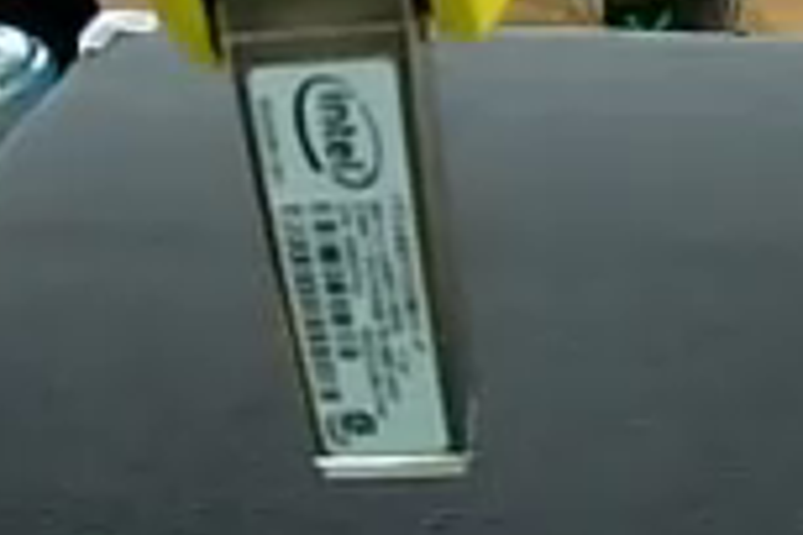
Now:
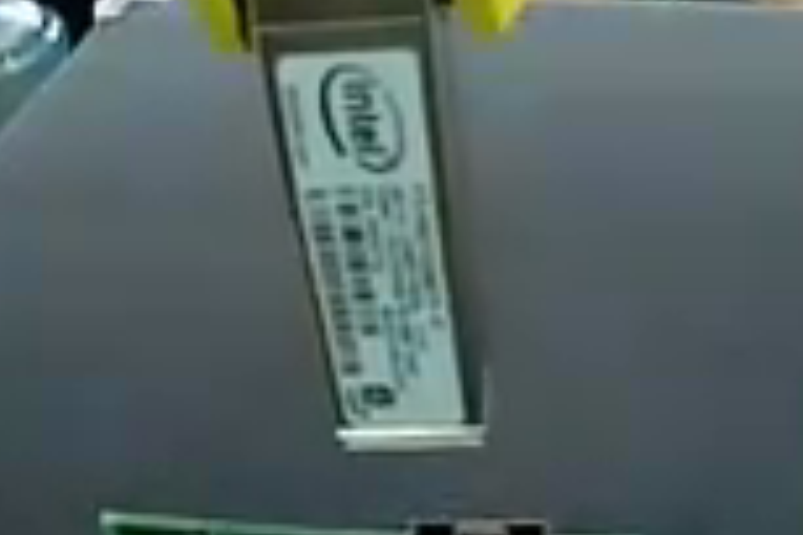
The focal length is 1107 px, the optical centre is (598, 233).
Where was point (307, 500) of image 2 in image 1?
[284, 533]
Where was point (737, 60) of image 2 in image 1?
[722, 86]
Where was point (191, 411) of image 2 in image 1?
[173, 441]
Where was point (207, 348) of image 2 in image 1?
[189, 378]
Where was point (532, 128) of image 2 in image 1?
[516, 151]
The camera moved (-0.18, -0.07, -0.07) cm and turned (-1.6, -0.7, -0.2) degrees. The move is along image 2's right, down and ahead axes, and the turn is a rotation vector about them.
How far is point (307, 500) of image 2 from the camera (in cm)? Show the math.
Same point in image 1: (284, 533)
Lens distortion: too large to triangulate
Depth by eye ~ 31.0 cm
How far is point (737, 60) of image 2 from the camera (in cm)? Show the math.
Same point in image 1: (722, 86)
Lens distortion: small
Corrected for the turn = (722, 86) rotated by (1.6, 0.7, 0.2) degrees = (737, 55)
Disparity in y = 55 - 60 = -5 px, too small to triangulate
Depth by eye ~ 52.6 cm
